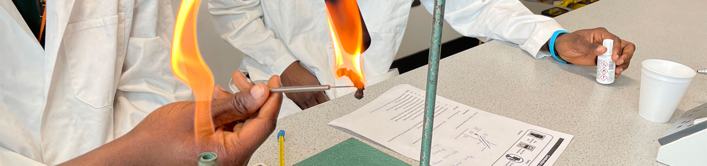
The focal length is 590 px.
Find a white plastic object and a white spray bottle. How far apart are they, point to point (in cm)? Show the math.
White plastic object: at (662, 88), depth ≈ 81.1 cm
White spray bottle: at (606, 64), depth ≈ 94.3 cm
Gap in the image plane ≈ 4.3 cm
Depth gap = 94.3 − 81.1 = 13.2 cm
Total distance = √(gap in the image plane² + depth gap²) = √(4.3² + 13.2²) = 13.9 cm
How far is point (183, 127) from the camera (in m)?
0.564
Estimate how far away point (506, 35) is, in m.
1.136
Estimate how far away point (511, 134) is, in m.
0.809
